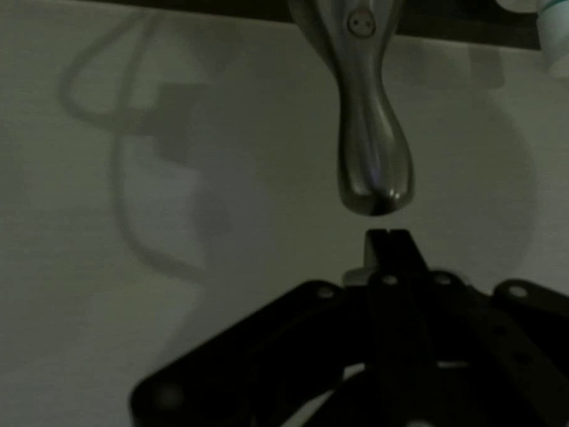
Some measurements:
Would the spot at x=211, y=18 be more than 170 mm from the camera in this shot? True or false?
True.
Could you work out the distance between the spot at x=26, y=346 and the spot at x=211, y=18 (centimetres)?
That's roughly 20.8 cm.
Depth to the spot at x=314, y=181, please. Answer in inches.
Close to 10.9 in.
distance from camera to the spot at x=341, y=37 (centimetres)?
16.7 cm, roughly.
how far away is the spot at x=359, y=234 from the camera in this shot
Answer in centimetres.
Its depth is about 27.8 cm.
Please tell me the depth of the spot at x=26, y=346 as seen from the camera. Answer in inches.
Approximately 9.4 in.
